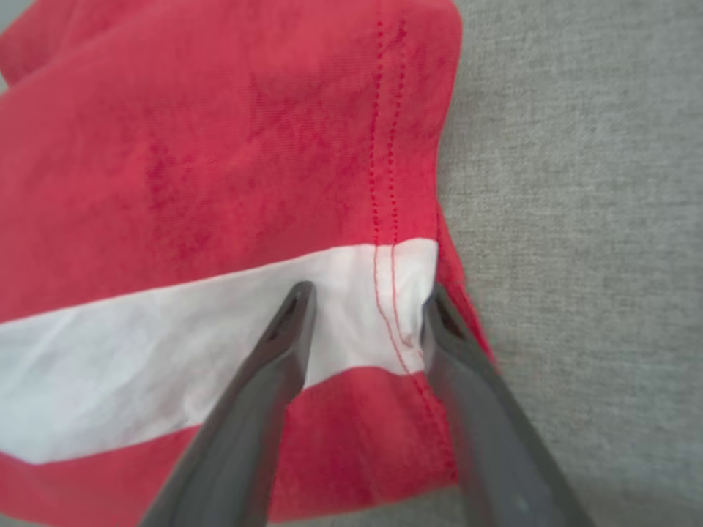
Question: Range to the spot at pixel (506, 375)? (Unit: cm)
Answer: Around 8.8 centimetres.

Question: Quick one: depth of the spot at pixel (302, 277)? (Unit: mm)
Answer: Its depth is about 113 millimetres.

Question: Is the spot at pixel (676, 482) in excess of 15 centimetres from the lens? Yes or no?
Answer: No.

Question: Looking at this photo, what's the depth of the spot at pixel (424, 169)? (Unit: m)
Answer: Approximately 0.107 metres.

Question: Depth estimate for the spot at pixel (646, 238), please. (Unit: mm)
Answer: I'd say 83 millimetres.

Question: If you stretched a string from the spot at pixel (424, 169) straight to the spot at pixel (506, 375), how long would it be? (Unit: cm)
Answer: Estimated: 6.1 centimetres.

